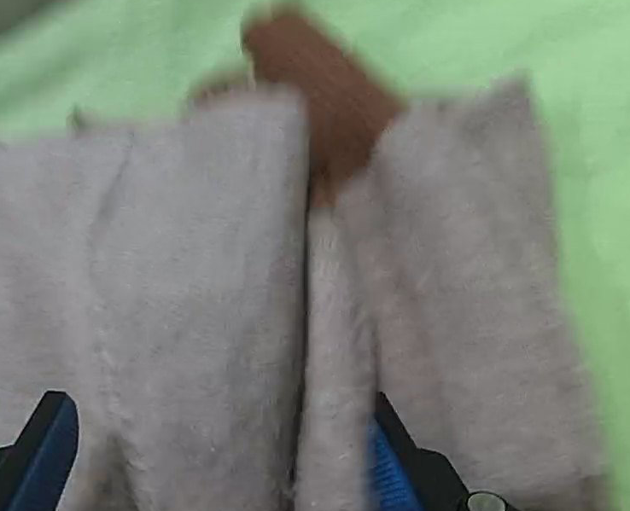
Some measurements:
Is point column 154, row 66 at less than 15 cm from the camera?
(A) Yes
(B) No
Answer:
(B)
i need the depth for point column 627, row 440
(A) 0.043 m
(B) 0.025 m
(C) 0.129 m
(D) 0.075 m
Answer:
(C)
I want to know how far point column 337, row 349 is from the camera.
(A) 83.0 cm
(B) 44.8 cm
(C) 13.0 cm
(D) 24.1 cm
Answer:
(C)
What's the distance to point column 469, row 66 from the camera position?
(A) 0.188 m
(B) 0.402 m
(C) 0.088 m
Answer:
(A)
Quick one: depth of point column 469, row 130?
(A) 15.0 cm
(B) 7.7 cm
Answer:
(A)
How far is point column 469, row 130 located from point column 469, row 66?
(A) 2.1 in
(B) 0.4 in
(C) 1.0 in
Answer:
(A)
